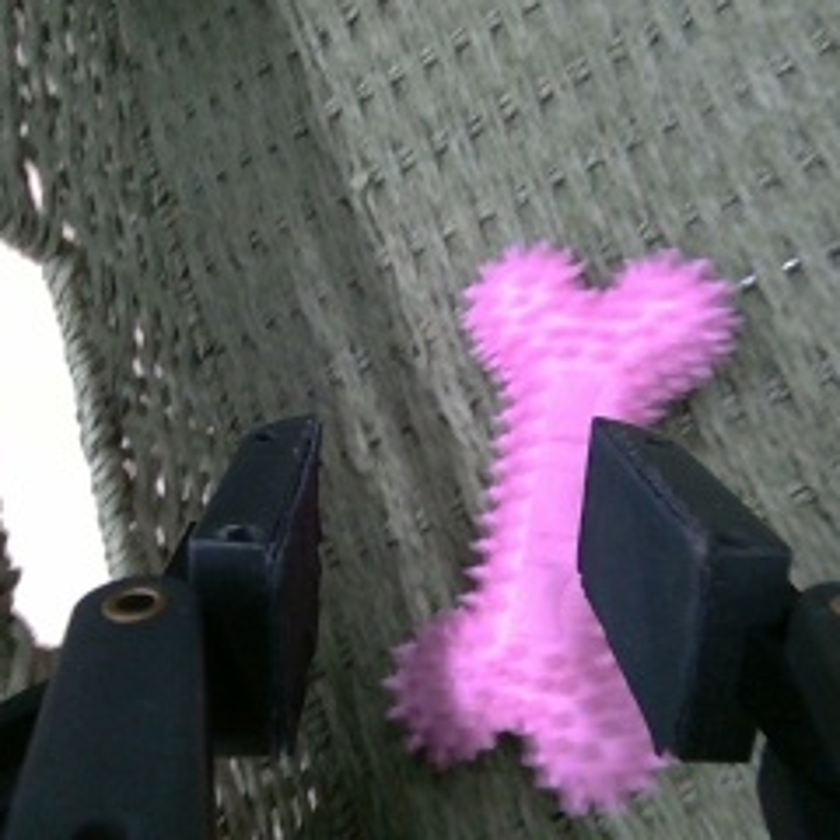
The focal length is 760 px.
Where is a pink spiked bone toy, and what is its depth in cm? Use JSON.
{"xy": [593, 351], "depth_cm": 16.1}
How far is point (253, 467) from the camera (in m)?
0.088
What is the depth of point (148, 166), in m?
0.237
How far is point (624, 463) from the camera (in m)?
0.087
